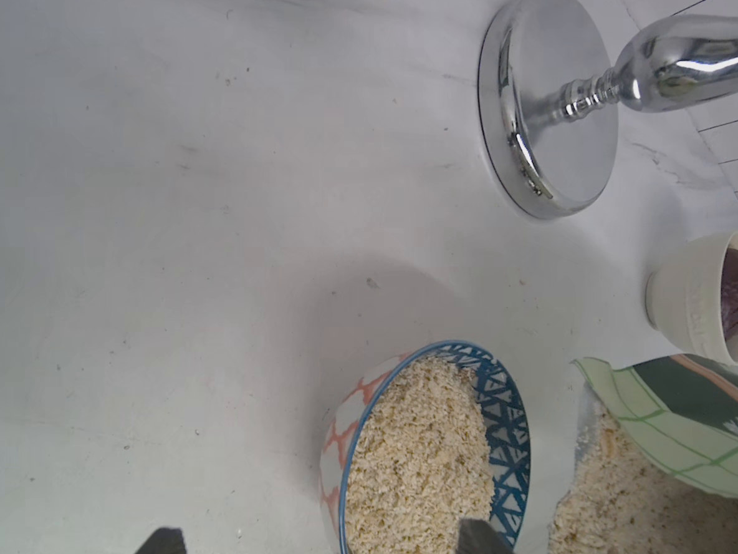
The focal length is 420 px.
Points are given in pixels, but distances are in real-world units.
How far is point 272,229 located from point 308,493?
12.4 centimetres

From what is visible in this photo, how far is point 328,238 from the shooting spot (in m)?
0.22

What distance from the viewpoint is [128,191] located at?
0.15 m

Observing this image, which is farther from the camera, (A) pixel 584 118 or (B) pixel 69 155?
(A) pixel 584 118

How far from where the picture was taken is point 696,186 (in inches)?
22.33

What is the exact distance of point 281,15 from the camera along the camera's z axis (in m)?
0.20

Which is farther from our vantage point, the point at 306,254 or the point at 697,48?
the point at 697,48

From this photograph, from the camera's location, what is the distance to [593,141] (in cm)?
36.0

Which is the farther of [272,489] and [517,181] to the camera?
[517,181]

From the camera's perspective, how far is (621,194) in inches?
17.14

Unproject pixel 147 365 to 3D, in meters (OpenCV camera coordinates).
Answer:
(-0.089, 0.034, 0.155)

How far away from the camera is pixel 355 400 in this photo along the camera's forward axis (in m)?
0.17

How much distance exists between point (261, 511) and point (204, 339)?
0.269 feet

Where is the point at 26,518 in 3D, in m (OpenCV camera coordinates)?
(-0.120, 0.080, 0.125)

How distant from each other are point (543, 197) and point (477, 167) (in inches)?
2.10

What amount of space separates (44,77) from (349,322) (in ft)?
0.54

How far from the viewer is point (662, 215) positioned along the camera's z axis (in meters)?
0.50

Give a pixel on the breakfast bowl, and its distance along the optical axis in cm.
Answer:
(508,420), 22.0 cm
